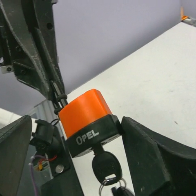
Should the end effector go left or right so it's aligned with the black base marked OPEL located at <93, 138>? Answer in JSON.
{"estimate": "right"}
Is the black-headed key located at <107, 166> less than 0.08 metres away from the gripper tips or not? Answer in JSON.
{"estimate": true}
